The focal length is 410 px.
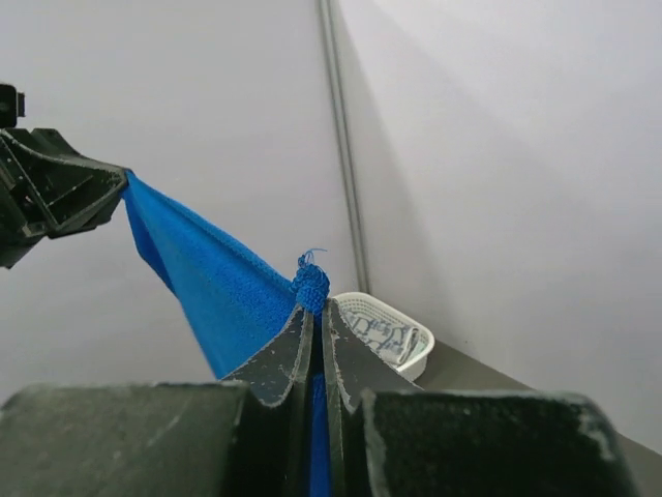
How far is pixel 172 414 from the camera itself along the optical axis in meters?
0.032

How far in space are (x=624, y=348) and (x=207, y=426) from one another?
2.707 feet

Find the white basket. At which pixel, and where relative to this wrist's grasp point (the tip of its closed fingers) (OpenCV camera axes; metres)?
[417, 354], offset (0.203, 0.217, 0.787)

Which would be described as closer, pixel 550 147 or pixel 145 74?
pixel 550 147

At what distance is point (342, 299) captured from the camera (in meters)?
1.152

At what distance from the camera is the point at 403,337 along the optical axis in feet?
3.142

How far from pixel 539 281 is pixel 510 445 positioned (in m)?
0.815

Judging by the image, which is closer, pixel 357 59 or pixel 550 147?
pixel 550 147

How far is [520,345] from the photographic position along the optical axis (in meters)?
0.843

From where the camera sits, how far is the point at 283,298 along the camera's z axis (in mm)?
165

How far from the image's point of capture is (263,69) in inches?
34.76

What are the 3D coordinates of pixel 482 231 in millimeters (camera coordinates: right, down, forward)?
(305, -41, 815)

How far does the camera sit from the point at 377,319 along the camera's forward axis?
107.0cm

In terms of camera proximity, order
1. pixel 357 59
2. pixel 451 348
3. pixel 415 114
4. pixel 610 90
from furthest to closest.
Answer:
1. pixel 451 348
2. pixel 357 59
3. pixel 415 114
4. pixel 610 90

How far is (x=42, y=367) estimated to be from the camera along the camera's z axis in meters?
0.769

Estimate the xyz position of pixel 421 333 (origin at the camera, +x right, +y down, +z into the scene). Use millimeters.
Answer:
(216, 195, 966)

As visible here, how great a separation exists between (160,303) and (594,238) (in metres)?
0.836

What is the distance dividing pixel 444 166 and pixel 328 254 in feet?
1.362
